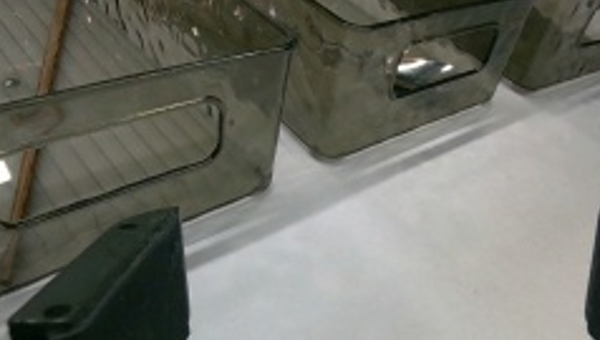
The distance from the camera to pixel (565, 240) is 264 mm.
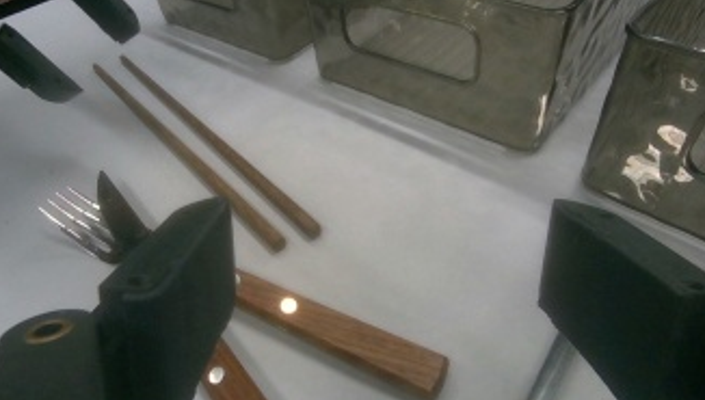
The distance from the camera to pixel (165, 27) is 389 mm.
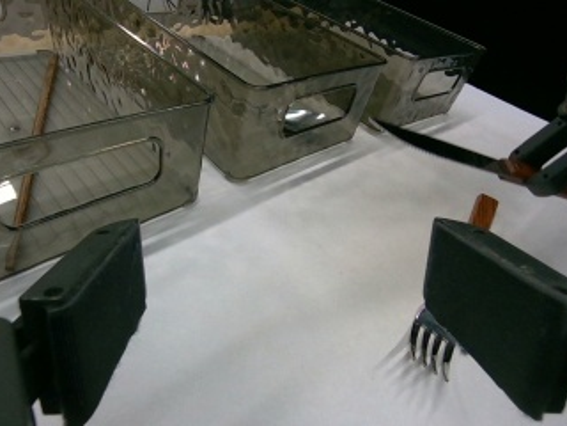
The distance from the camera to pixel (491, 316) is 80 mm.
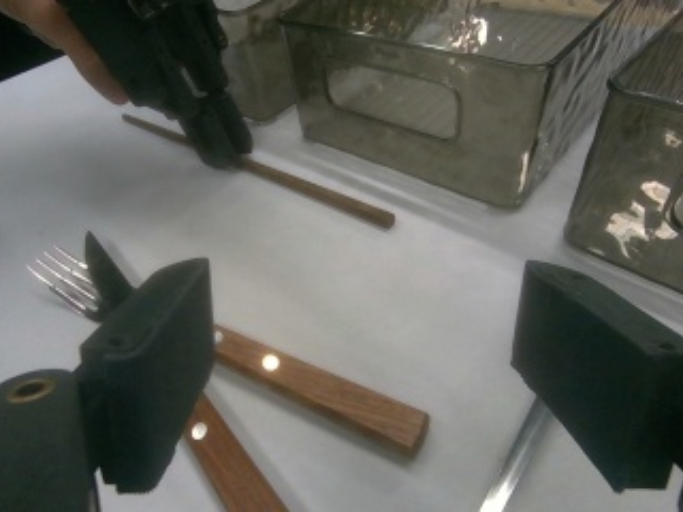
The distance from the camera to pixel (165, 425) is 71 mm.
